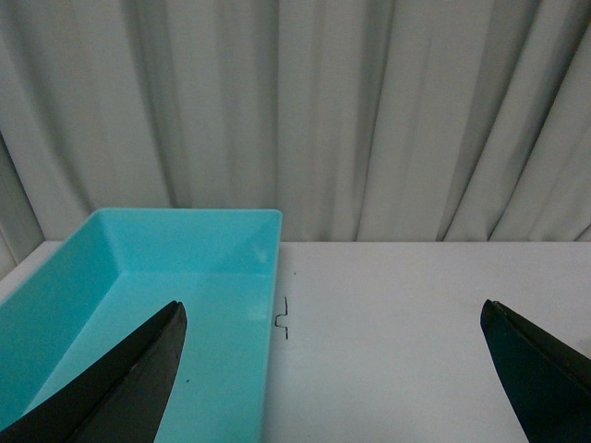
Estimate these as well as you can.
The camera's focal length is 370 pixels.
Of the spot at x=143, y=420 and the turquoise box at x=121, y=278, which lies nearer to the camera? The spot at x=143, y=420.
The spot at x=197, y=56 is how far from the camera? 17.4 in.
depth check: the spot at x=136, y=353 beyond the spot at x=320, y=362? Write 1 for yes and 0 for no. 0
